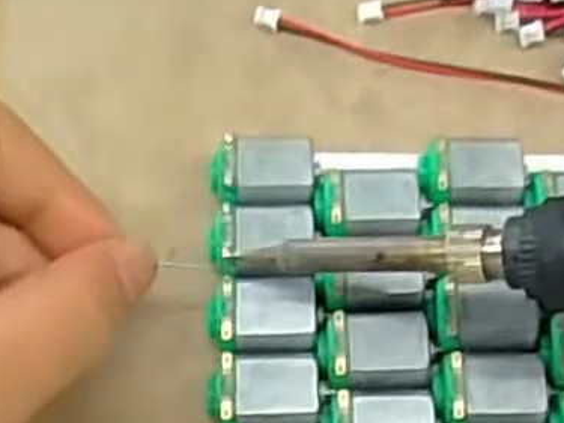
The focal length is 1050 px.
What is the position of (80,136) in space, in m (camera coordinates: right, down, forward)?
(-0.054, -0.020, 0.289)

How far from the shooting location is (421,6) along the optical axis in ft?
1.004

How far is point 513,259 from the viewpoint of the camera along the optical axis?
0.205 meters

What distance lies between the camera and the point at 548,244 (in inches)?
7.88

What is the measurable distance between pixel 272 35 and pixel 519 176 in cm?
8.3

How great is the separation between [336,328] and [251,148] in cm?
5.3

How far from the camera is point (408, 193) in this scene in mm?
265

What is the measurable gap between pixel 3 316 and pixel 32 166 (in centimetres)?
4.9

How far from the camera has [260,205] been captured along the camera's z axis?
0.872 feet

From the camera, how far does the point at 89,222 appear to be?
235mm

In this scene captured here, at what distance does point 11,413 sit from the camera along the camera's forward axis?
187 millimetres

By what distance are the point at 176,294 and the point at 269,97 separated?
6.3 centimetres

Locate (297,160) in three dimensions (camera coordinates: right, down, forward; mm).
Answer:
(4, -13, 272)

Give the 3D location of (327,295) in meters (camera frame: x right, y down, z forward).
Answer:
(0.011, 0.021, 0.256)

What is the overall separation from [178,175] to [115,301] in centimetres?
7.2

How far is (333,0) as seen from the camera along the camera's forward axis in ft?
1.007

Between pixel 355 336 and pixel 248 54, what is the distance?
9.4cm

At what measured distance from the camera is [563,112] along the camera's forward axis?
29.2 cm
